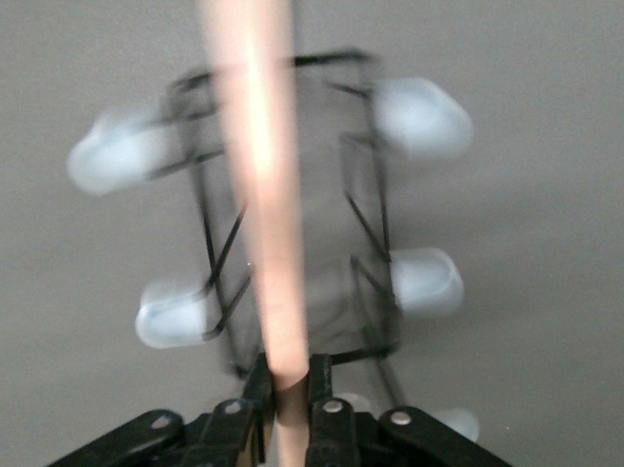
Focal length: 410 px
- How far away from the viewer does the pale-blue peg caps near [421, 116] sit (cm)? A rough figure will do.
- It's 29 cm away.
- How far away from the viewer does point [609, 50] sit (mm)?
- It's 284 mm away.
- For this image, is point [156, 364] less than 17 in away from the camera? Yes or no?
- yes
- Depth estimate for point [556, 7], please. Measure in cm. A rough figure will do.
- Somewhere near 28 cm.
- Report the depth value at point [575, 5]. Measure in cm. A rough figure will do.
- Around 28 cm.
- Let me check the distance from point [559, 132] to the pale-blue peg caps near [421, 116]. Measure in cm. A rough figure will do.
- ~10 cm
